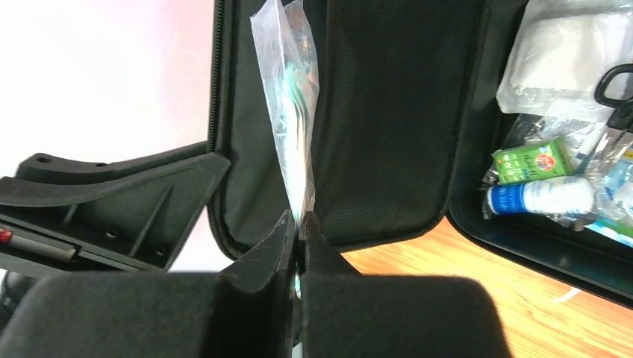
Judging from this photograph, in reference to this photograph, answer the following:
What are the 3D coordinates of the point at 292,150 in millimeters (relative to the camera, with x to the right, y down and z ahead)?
(-8, -11, 127)

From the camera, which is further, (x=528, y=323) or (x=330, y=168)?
(x=528, y=323)

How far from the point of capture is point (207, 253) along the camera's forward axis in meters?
0.728

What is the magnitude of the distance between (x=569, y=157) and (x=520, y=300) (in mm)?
171

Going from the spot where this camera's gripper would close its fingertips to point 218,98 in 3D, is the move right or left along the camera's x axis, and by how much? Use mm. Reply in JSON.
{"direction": "left", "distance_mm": 48}

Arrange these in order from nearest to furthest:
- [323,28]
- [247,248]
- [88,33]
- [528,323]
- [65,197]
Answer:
[65,197] < [323,28] < [247,248] < [528,323] < [88,33]

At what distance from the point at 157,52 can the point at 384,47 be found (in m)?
0.501

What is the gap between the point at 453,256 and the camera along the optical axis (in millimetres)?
411

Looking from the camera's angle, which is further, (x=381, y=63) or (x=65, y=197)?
(x=381, y=63)

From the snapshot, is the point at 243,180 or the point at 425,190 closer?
the point at 243,180

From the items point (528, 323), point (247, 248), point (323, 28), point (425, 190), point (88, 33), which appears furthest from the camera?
point (88, 33)

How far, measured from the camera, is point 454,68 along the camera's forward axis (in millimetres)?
257

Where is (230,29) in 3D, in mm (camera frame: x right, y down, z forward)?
(-45, -80, 173)

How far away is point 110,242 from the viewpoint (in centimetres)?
18.3

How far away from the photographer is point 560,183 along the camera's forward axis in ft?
0.900

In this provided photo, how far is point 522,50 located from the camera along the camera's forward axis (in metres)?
0.297

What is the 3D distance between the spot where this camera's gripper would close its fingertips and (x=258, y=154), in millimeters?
72

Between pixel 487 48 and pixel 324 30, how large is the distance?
0.193 metres

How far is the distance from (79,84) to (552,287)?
0.708m

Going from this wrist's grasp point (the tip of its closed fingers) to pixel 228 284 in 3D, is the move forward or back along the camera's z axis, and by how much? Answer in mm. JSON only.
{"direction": "back", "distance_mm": 109}

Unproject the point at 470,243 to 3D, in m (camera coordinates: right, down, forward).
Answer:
(0.193, 0.082, 0.392)

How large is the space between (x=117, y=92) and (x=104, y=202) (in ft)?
1.520

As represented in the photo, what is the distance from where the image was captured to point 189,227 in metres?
0.200

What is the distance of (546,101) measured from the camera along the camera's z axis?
287mm

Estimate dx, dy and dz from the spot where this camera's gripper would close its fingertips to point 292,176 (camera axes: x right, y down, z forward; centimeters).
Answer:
(-0.2, -2.0, -2.2)

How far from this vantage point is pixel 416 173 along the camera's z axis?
0.270 m

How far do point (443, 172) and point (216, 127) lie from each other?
0.646ft
